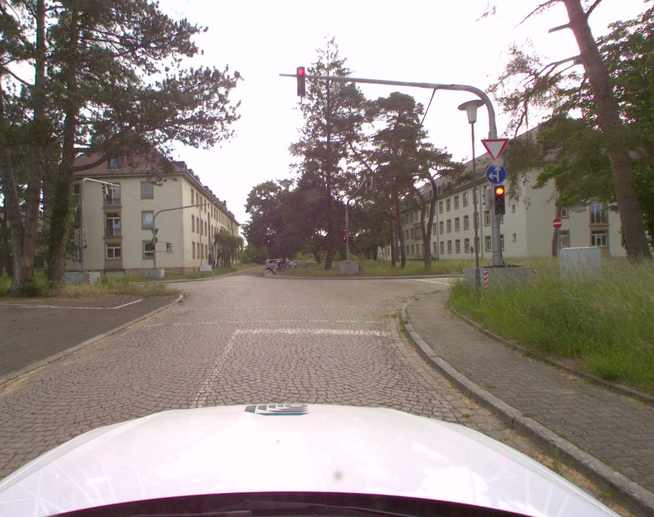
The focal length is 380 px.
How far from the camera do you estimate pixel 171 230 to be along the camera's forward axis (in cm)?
4267

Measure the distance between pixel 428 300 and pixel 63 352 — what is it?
36.6 ft

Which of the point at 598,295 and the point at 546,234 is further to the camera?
the point at 546,234

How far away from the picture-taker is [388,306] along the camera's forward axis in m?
12.9

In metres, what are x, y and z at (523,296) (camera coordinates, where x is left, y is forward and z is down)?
(-3.58, 7.81, 0.69)

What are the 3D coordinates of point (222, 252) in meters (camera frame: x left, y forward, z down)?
(17.69, 62.27, -0.94)

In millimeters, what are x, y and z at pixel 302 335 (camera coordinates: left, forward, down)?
(537, 7609, 1511)

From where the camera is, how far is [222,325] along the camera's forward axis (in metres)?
8.92

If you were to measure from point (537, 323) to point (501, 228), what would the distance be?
51018mm

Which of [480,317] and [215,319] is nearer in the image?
[480,317]

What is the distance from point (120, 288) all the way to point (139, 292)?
10.2 feet

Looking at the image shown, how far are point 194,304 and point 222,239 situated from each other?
49.7m

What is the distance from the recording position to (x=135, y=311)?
1147cm

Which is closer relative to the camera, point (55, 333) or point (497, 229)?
point (55, 333)

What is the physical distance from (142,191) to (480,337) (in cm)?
4370

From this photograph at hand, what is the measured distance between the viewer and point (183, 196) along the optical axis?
142 feet

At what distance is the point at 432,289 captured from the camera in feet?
65.6

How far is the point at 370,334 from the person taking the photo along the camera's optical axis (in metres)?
8.22

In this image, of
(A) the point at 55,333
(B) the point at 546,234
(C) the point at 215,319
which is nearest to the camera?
(A) the point at 55,333

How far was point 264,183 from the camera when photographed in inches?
2155

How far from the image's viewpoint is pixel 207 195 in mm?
57003

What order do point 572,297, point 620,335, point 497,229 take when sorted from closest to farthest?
point 620,335 < point 572,297 < point 497,229

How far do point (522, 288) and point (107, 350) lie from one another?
25.8ft
